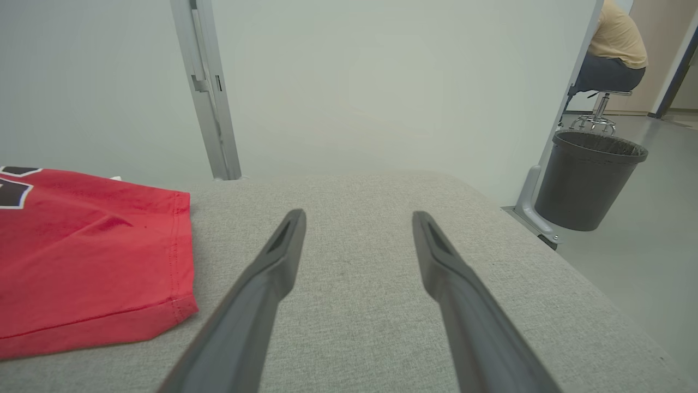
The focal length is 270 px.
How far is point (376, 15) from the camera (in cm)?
62.0
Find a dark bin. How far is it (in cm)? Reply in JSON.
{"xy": [588, 179], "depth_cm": 90.0}
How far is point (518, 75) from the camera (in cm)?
75.3
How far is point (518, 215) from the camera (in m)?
1.001
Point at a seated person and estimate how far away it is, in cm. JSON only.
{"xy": [617, 48], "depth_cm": 164.7}
